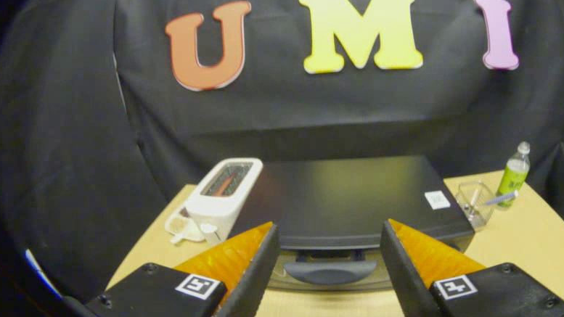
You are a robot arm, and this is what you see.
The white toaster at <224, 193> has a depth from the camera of 41.4 cm.
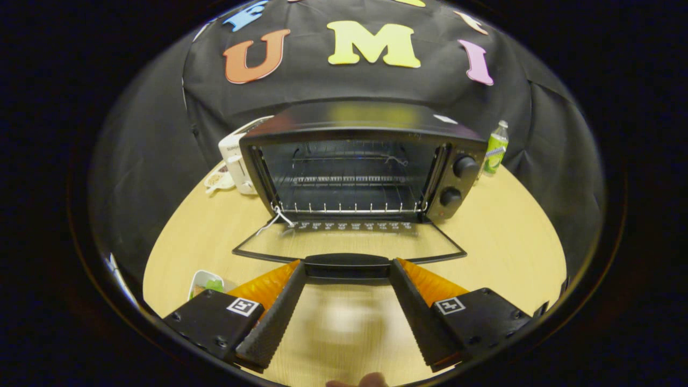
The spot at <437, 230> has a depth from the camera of 27.8 cm.
